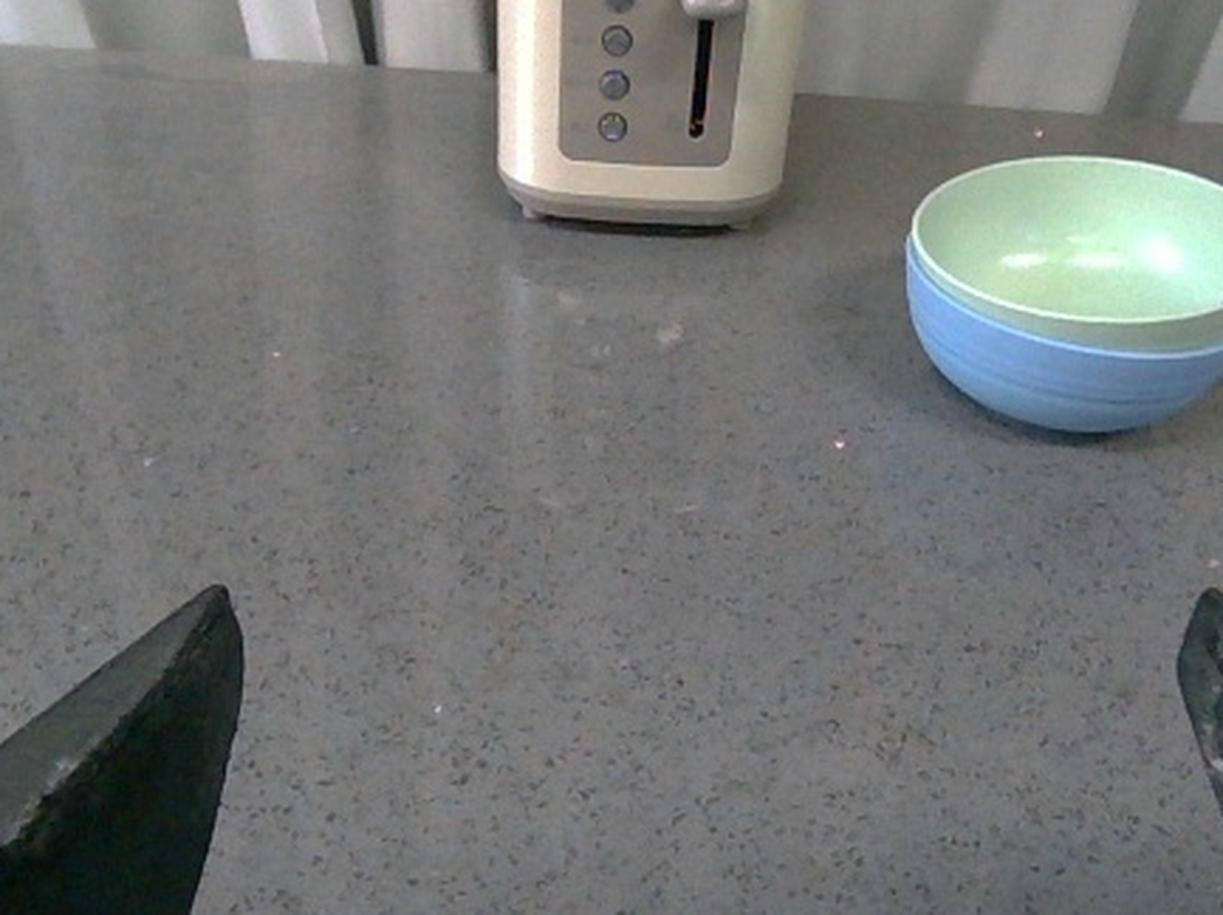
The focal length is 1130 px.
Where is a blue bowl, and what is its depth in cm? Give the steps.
Position in the image: (1032, 377)
Edges: (914, 322), (1212, 385)
Size in the image = sqrt((1212 - 914)^2 + (385 - 322)^2) = 305 px
Physical size: about 11.0 cm
Depth = focal length * physical size / size in the image = 1130 * 11.0 / 305 = 40.8 cm
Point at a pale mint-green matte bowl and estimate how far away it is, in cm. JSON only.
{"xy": [1119, 255], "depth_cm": 49.9}
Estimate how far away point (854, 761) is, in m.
0.311
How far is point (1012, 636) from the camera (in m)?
0.353
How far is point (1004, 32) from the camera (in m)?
0.750
